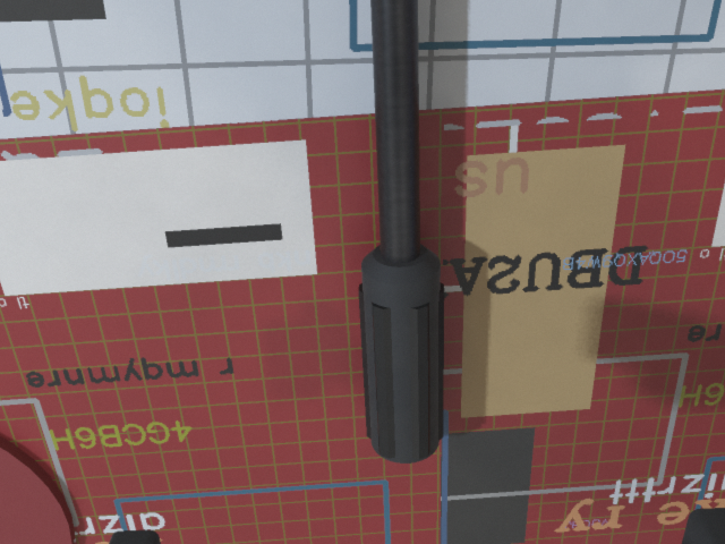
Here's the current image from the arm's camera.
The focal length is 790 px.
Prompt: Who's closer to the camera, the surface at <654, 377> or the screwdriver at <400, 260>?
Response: screwdriver at <400, 260>

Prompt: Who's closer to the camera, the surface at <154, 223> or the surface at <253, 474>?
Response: surface at <154, 223>

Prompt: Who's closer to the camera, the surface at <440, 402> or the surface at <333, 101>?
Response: surface at <333, 101>

